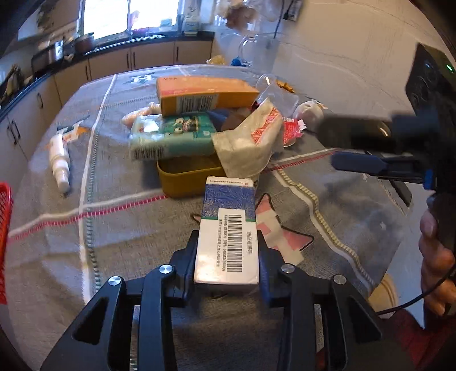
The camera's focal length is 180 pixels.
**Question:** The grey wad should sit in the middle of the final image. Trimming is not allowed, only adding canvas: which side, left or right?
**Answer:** right

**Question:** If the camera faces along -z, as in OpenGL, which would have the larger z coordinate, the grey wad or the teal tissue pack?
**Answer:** the teal tissue pack

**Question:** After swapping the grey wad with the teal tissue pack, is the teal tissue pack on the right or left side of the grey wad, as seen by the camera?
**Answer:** right

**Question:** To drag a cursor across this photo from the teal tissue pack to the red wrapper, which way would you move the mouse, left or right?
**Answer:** right

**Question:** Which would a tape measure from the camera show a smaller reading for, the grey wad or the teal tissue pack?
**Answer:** the teal tissue pack

